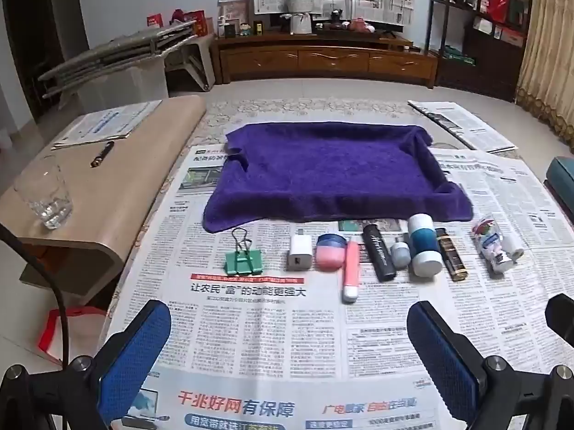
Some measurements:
From where the camera stands, is the teal-and-white bottle or the low wooden side table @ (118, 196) closer?
(A) the low wooden side table (B) the teal-and-white bottle
Answer: (B)
The pink jar — how wide is it in reality?
(A) 35 millimetres (B) 17 millimetres
Answer: (A)
Which is nearer to the camera, would you say: the white charger or the purple towel?
(A) the purple towel (B) the white charger
Answer: (B)
what depth is the pink pen at
(A) 220 millimetres (B) 111 millimetres (C) 310 millimetres (D) 156 millimetres
Answer: (C)
